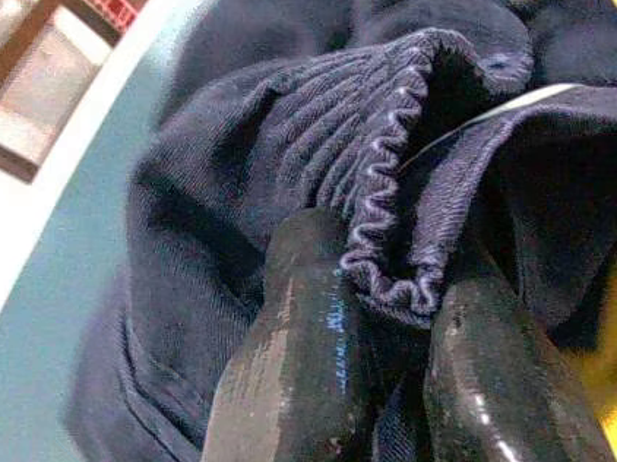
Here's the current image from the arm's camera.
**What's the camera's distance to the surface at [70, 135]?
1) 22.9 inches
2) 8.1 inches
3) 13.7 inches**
3

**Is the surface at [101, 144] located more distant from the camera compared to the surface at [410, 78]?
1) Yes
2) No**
1

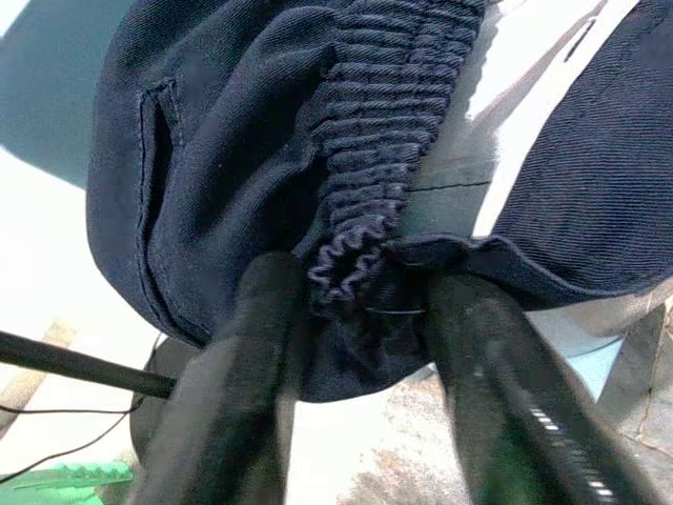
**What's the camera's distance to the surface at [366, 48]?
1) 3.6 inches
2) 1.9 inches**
1

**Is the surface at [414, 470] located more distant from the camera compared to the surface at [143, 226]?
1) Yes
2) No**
1

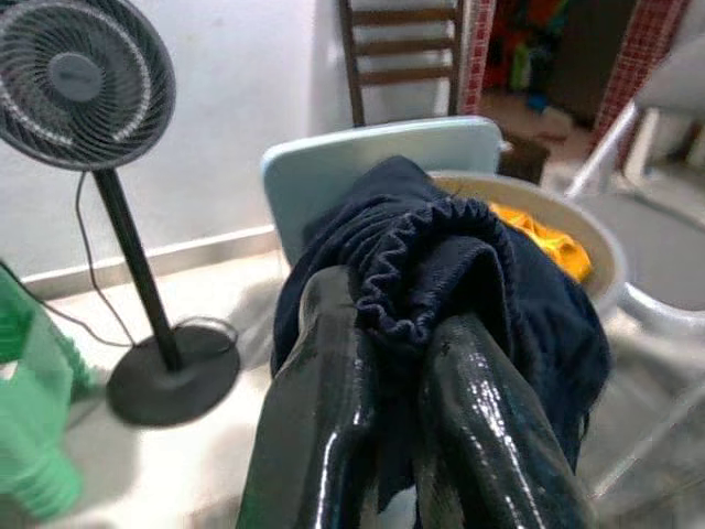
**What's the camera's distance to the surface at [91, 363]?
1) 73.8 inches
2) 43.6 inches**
2

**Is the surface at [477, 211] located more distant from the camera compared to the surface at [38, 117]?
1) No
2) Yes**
1

